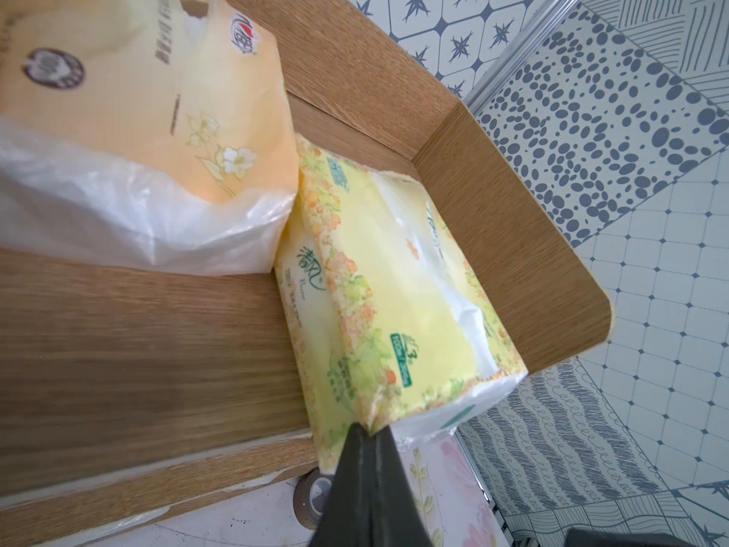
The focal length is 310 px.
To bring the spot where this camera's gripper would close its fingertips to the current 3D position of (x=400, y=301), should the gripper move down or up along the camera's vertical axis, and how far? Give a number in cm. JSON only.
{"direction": "up", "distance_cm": 3.9}

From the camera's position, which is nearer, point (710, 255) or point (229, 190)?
point (229, 190)

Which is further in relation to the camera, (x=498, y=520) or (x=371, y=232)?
(x=498, y=520)

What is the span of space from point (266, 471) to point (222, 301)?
17.6cm

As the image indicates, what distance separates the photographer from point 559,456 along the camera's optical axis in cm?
57.0

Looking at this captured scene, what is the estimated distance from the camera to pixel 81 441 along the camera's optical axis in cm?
7.9

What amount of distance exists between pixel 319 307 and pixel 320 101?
23.0 cm

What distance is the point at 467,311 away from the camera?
0.128 metres

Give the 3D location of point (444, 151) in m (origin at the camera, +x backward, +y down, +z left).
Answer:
(-0.326, -0.123, -0.087)

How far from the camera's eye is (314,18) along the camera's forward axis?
0.225m

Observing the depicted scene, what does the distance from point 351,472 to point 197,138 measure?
10.6 centimetres

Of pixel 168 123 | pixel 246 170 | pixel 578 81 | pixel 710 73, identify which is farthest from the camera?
pixel 578 81

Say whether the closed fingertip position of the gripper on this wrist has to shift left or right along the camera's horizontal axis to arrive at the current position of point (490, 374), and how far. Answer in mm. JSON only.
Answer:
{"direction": "right", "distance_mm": 46}

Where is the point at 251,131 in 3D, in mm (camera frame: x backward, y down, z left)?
(-120, -52, 44)

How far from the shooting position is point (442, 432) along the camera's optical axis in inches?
4.79

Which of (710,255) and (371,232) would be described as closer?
(371,232)

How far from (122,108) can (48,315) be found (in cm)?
5.8

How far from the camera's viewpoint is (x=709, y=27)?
1.344ft

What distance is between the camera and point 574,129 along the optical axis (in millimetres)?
525

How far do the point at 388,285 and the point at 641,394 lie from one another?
23.41 inches

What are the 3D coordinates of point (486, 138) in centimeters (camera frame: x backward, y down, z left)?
(-28.9, -12.1, -11.7)

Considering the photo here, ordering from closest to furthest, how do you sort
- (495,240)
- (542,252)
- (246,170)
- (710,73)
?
(246,170) → (542,252) → (495,240) → (710,73)

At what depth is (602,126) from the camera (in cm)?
49.8

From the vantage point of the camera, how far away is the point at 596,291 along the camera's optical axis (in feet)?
0.698

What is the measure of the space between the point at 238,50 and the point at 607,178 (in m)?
0.581

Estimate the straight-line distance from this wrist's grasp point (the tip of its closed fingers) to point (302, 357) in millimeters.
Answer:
37

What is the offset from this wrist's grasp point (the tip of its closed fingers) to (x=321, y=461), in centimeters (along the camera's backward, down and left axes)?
(-0.6, 0.9, 1.5)
